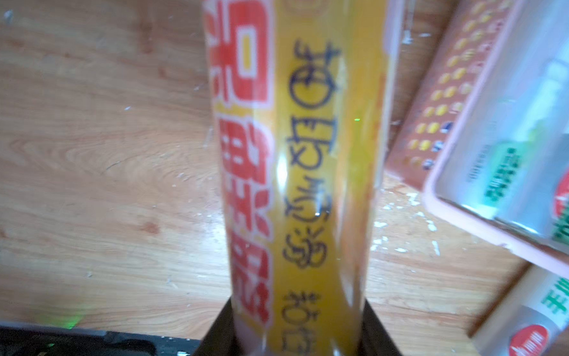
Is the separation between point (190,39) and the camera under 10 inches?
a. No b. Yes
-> b. Yes
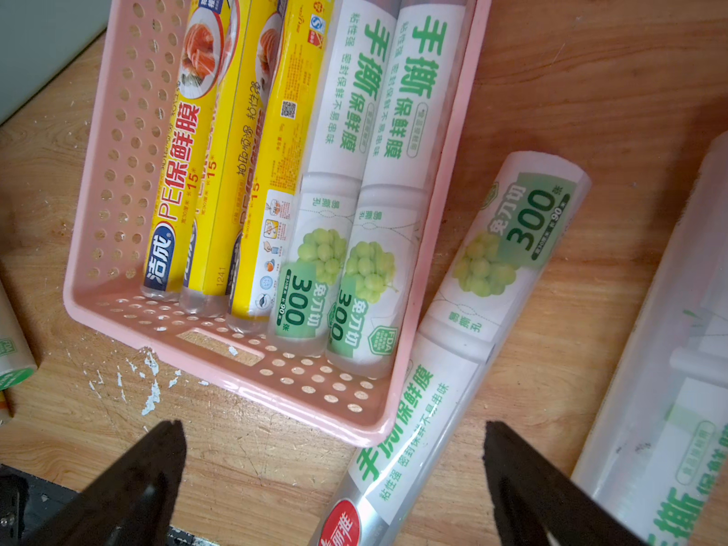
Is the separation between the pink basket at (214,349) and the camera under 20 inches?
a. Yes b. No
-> a. Yes
